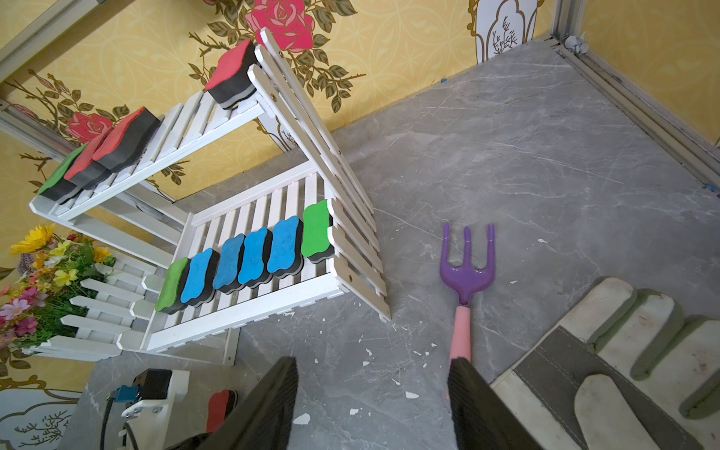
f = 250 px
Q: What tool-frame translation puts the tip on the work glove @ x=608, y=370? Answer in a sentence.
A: It's 23.6 centimeters to the right, 14.3 centimeters down and 10.3 centimeters forward.
